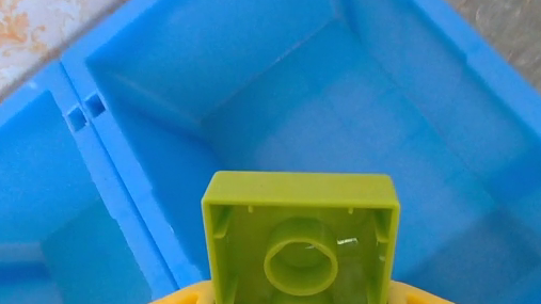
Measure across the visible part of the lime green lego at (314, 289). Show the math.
Real size: about 3.1 cm
Edges: (215, 289), (386, 289)
Size in the image = 386 - 215 = 171 px
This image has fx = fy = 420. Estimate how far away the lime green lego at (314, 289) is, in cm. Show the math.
Distance = focal length * real size / size in the image = 420 * 3.1 / 171 = 7.6 cm
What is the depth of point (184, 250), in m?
0.165
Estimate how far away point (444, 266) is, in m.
0.242
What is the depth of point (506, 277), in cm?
23.3
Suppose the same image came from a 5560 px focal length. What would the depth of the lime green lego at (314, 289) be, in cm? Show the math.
Distance = focal length * real size / size in the image = 5560 * 3.1 / 171 = 100.8 cm
